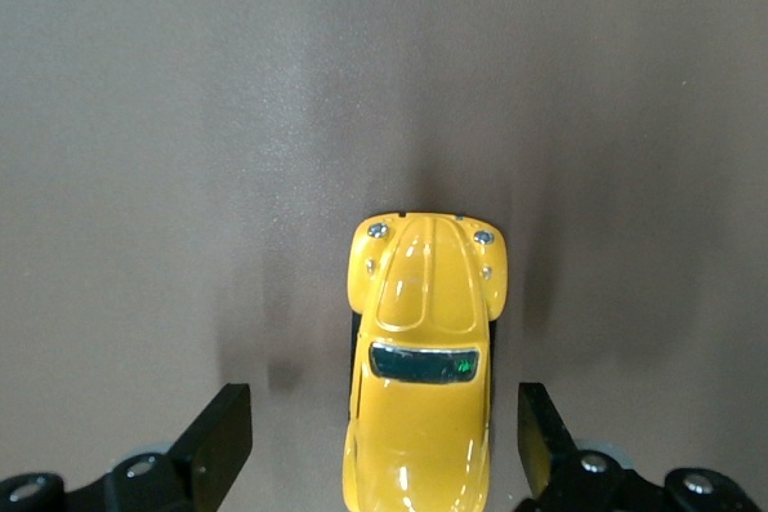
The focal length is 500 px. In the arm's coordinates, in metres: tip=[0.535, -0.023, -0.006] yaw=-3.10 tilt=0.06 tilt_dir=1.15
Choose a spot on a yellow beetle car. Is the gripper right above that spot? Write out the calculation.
Yellow beetle car: at (419, 372)
Where the gripper would land: (384, 397)
Offset right in the picture: about 0.012 m
Offset up in the picture: about 0.025 m
Picture right, in the arm's axes = (cos(yaw), sin(yaw)) = (cos(-3.10), sin(-3.10)) = (-0.999, -0.042)
Picture up, in the arm's axes = (-sin(yaw), cos(yaw)) = (0.042, -0.999)
Move = offset right * picture right + offset up * picture up = 0.012 * (-0.999, -0.042) + 0.025 * (0.042, -0.999) = (-0.011, -0.025) m
New position = tip + move = (0.535, -0.023) + (-0.011, -0.025) = (0.524, -0.048) m
Distance to move = sqrt((-0.011)^2 + (-0.025)^2) = 0.027 m
Lined up (within 0.02 m)? 0.027 >= 0.02, so no
